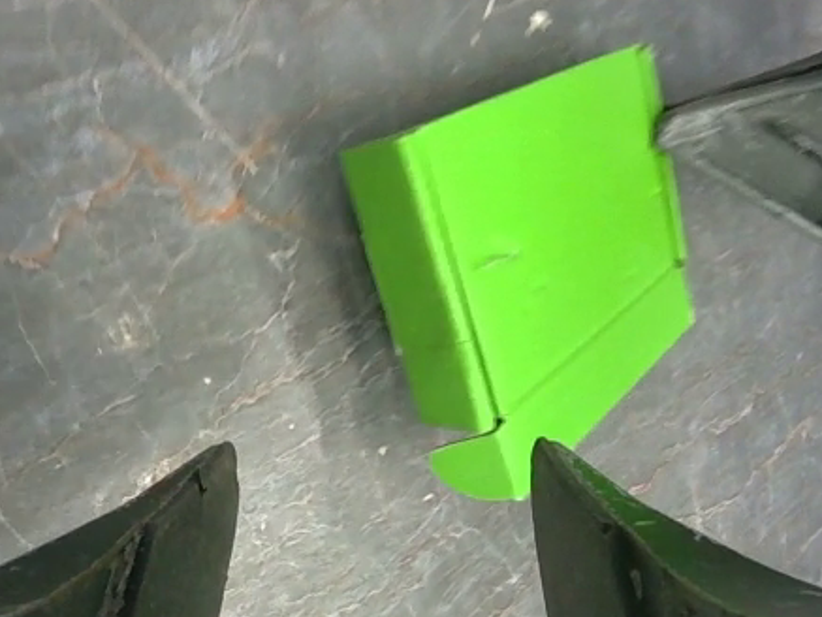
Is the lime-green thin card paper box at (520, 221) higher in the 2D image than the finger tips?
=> Yes.
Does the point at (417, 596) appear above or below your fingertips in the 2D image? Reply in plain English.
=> In the 2D image, the point at (417, 596) is below the fingertips.
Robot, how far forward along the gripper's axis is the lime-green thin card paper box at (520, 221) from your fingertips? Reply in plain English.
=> Projected onto the approach axis, the distance from the fingertips to the lime-green thin card paper box at (520, 221) comes to 7.9 centimeters.
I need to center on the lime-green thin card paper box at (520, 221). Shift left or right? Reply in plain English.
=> To line up with the lime-green thin card paper box at (520, 221), the gripper must shift right.
